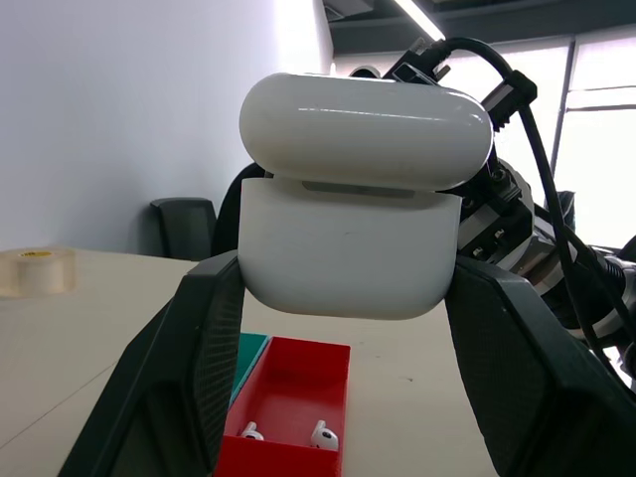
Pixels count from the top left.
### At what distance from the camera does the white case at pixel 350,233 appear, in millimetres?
About 86 mm from the camera.

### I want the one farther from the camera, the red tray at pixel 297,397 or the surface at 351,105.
The farther one is the red tray at pixel 297,397.

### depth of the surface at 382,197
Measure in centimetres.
Roughly 8.6 cm.

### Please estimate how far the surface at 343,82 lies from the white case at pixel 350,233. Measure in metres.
roughly 0.031 m

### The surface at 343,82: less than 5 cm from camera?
No

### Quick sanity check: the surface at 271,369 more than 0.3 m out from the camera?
Yes

